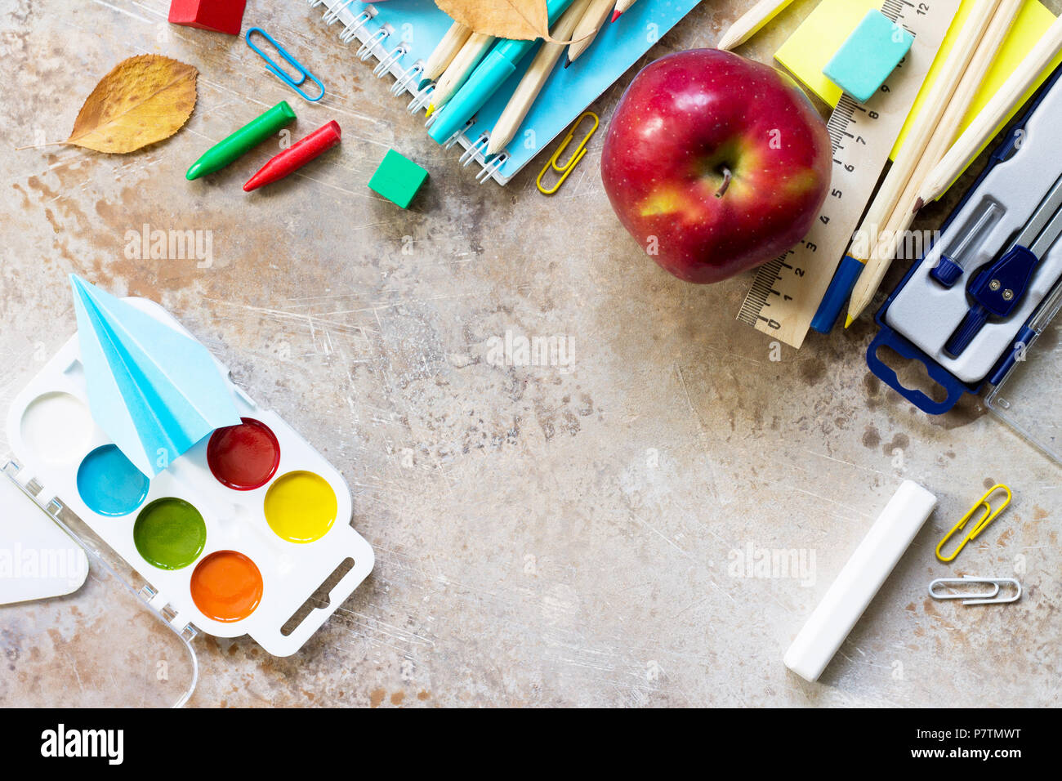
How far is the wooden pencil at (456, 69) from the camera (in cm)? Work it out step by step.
Edges: (486, 34), (426, 116)
Physical size across the line of sight ≈ 3.7 cm
Size in pixels = √((486 - 426)² + (116 - 34)²) = 102 px
Focal length ≈ 1490 px
Depth = focal length × physical size / size in pixels = 1490 × 3.7 / 102 = 54.0 cm
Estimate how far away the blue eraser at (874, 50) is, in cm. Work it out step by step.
Edges: (895, 23), (841, 90)
Physical size across the line of sight ≈ 3.1 cm
Size in pixels = √((895 - 841)² + (90 - 23)²) = 86 px
Depth = focal length × physical size / size in pixels = 1490 × 3.1 / 86 = 53.7 cm
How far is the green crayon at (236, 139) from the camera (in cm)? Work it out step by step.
Edges: (185, 177), (291, 108)
Physical size across the line of sight ≈ 4.7 cm
Size in pixels = √((291 - 185)² + (177 - 108)²) = 126 px
Depth = focal length × physical size / size in pixels = 1490 × 4.7 / 126 = 55.6 cm
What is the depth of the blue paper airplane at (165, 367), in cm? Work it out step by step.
Edges: (71, 274), (183, 453)
Physical size across the line of sight ≈ 7.7 cm
Size in pixels = √((183 - 71)² + (453 - 274)²) = 211 px
Depth = focal length × physical size / size in pixels = 1490 × 7.7 / 211 = 54.4 cm
